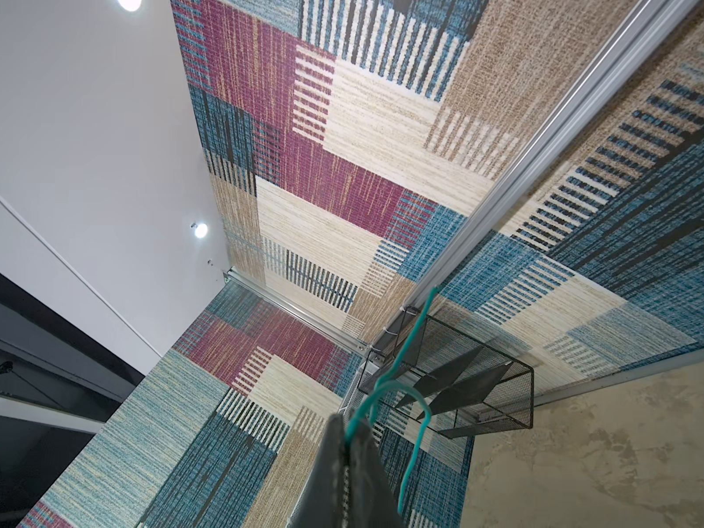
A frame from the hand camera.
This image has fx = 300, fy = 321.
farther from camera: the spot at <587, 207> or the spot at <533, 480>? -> the spot at <533, 480>
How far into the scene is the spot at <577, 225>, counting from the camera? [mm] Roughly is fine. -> 440 millimetres
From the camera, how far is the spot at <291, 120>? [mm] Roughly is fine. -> 503 millimetres
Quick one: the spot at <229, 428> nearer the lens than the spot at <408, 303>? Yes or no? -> no
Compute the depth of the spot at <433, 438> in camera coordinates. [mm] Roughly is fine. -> 942 millimetres
